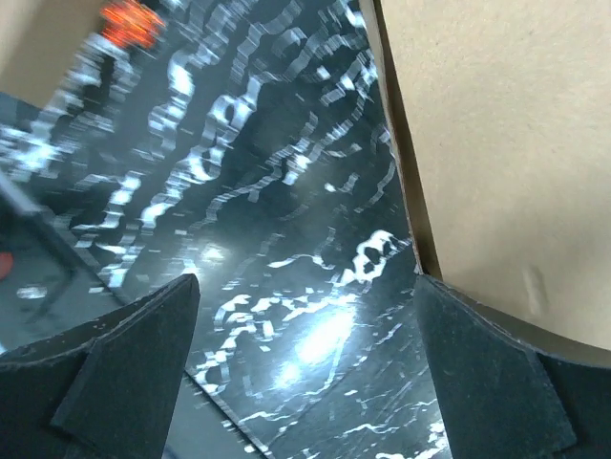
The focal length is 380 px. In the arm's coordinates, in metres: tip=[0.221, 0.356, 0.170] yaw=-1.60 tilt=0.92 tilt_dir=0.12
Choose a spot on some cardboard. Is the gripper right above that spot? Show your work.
Cardboard: at (43, 32)
Where the gripper would land: (344, 265)
Error right in the image ~ -0.229 m
Error up in the image ~ 0.186 m
Image right, in the arm's axes = (cos(yaw), sin(yaw)) = (cos(-1.60), sin(-1.60)) = (-0.029, -1.000)
Image up, in the arm's axes = (-sin(yaw), cos(yaw)) = (1.000, -0.029)
Move = error right * image right + error up * image up = -0.229 * (-0.029, -1.000) + 0.186 * (1.000, -0.029) = (0.193, 0.224) m
Target = tip + move = (0.221, 0.356) + (0.193, 0.224) = (0.414, 0.580) m
Distance to move = sqrt(0.193**2 + 0.224**2) = 0.296 m
Lined up (within 0.02 m)? 0.296 >= 0.02, so no
